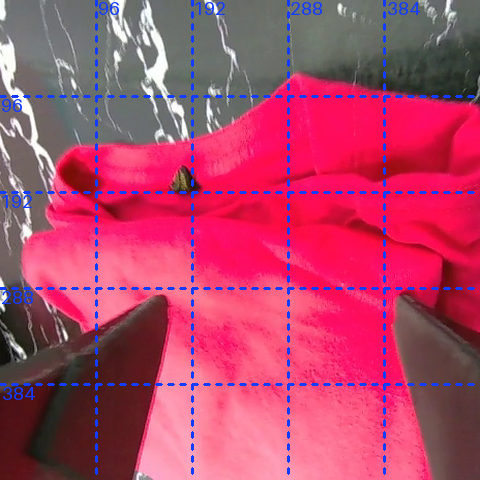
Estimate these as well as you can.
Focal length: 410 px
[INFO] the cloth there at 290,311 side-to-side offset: right 0.4 cm
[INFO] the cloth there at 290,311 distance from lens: 16.3 cm
